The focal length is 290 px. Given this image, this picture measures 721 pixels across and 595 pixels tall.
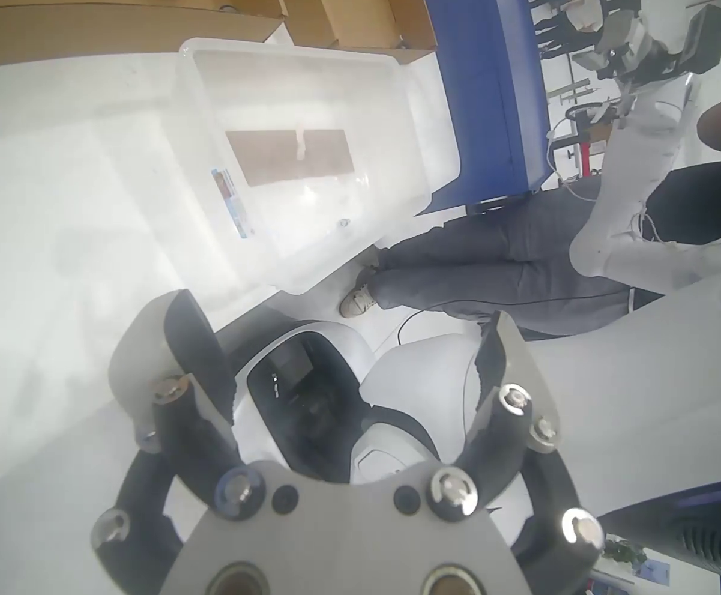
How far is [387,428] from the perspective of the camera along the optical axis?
42.7 centimetres

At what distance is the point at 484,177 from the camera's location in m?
0.818

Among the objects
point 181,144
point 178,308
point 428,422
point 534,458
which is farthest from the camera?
point 428,422

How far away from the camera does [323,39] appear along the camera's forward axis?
0.340 meters

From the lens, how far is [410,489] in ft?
0.197

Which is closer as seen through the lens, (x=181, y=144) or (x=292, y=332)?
(x=181, y=144)

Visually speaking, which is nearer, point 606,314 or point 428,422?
point 428,422

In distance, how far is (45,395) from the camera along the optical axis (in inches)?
7.44

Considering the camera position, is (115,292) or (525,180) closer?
(115,292)

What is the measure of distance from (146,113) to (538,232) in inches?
30.95

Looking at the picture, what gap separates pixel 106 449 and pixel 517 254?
2.830 ft

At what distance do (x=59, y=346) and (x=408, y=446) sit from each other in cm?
39.6

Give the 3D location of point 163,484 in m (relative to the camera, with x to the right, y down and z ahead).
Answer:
(-0.053, 0.050, 0.072)

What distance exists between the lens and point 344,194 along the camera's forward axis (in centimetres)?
43.2

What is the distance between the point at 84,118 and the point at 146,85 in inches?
2.55

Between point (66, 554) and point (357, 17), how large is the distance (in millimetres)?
756

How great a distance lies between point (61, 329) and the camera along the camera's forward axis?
19.7 centimetres

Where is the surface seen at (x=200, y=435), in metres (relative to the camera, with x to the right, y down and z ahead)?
(-0.040, 0.035, 0.069)

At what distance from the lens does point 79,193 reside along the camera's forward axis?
20.7 cm

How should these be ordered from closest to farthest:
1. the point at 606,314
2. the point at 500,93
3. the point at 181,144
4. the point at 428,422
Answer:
the point at 181,144
the point at 428,422
the point at 606,314
the point at 500,93

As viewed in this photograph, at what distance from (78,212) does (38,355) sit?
0.111m

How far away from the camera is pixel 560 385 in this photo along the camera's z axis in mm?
336

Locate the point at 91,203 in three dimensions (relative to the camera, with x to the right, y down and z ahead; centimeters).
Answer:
(-21.5, -7.6, 21.3)
